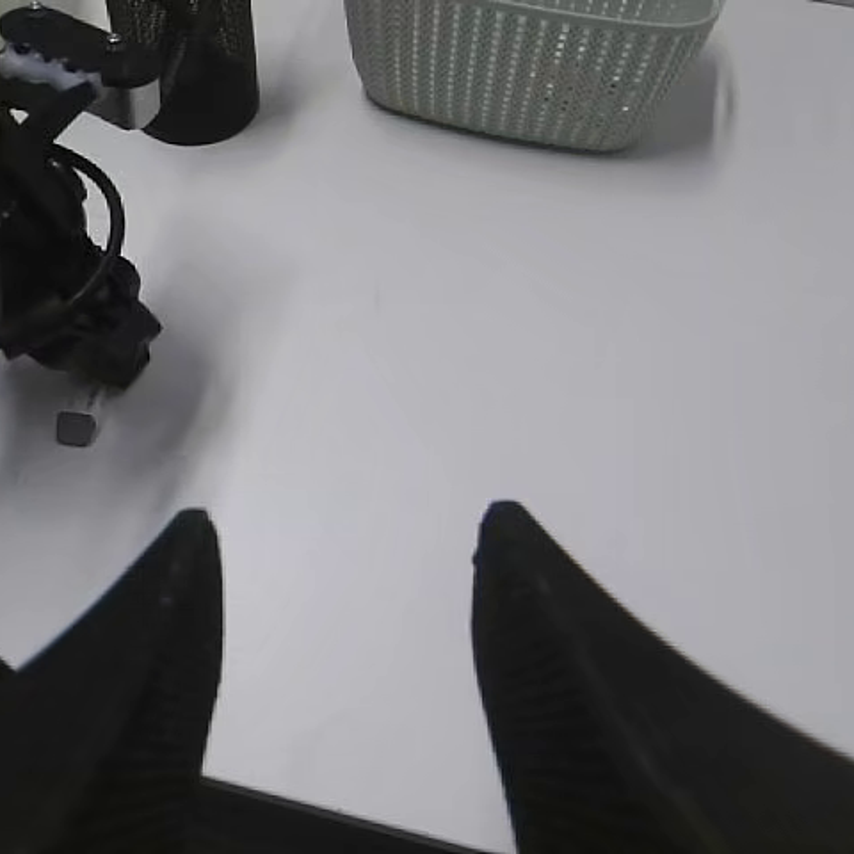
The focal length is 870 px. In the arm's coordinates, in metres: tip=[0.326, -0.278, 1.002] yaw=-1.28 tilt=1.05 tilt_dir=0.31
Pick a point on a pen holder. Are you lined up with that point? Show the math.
Pen holder: pixel (196, 73)
Going straight down, the gripper lands at: (366, 843)
Error right in the image: about -0.081 m
Error up in the image: about 0.357 m
Image right, in the arm's axes = (cos(yaw), sin(yaw)) = (cos(-1.28), sin(-1.28)) = (0.287, -0.958)
Image up, in the arm's axes = (-sin(yaw), cos(yaw)) = (0.958, 0.287)
Move = error right * image right + error up * image up = -0.081 * (0.287, -0.958) + 0.357 * (0.958, 0.287) = (0.319, 0.180) m
New position = tip + move = (0.326, -0.278) + (0.319, 0.180) = (0.645, -0.098) m
Length of the move = sqrt(0.319^2 + 0.180^2) = 0.366 m
Lined up (within 0.02 m)? 0.366 >= 0.02, so no
